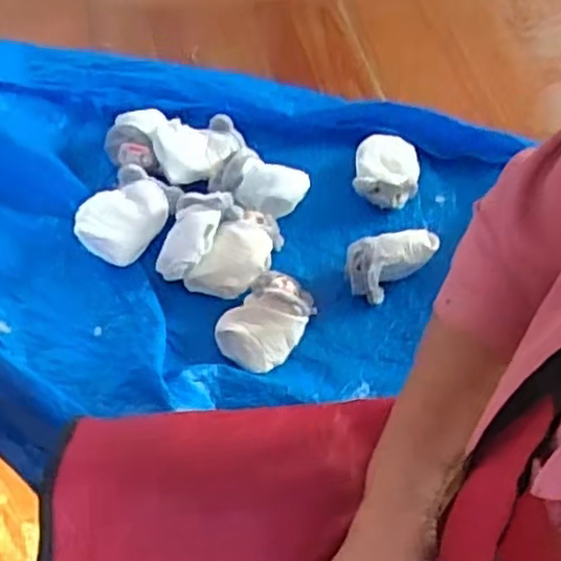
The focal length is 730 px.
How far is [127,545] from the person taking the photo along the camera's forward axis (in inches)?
19.30

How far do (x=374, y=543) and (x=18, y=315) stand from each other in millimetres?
888

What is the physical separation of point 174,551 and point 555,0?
1.807 meters

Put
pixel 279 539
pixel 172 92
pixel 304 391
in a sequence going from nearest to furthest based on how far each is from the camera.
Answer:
pixel 279 539 < pixel 304 391 < pixel 172 92

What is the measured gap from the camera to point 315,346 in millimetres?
1151

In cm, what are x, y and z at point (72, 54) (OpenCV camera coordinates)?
(-42.0, -45.4, 155.4)

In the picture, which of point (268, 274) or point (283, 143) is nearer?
point (268, 274)

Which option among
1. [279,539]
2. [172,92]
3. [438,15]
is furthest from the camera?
[438,15]

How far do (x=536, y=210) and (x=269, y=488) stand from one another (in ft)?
0.857

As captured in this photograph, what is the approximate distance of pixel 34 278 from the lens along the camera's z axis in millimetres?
1223

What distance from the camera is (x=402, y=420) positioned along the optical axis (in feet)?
1.477

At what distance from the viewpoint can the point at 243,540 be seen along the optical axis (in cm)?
49.8

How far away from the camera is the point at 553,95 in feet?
5.631

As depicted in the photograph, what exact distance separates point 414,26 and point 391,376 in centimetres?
91.2

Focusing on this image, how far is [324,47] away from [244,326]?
1.083 m

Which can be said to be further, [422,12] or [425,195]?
[422,12]

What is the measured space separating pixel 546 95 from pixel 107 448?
4.914 feet

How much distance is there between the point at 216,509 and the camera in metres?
0.502

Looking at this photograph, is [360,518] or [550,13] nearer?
[360,518]

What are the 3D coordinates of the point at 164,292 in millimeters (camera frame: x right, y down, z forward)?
(-187, 21, 1201)

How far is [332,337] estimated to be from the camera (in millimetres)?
1169

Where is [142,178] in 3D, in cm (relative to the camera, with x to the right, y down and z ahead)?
(-23.9, -17.6, 131.1)

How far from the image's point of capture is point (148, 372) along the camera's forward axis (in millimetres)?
1044
